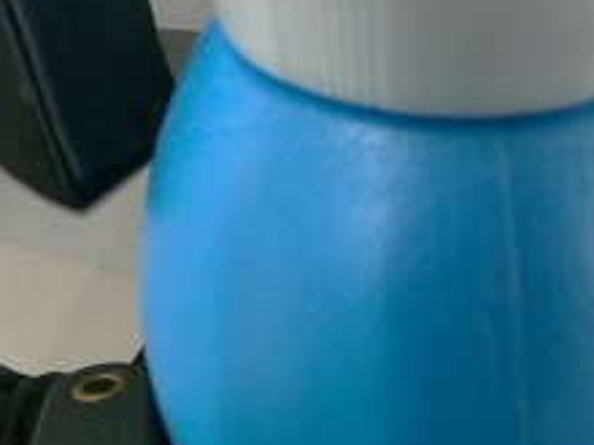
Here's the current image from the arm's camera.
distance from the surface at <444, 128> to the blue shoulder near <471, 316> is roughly 0.7in
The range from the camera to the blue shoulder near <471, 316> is 2.0in.
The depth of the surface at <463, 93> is 1.9in.
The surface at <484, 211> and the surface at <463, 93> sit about 0.4in from each other.
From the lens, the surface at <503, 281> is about 1.9in away.
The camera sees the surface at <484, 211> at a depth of 1.9in.
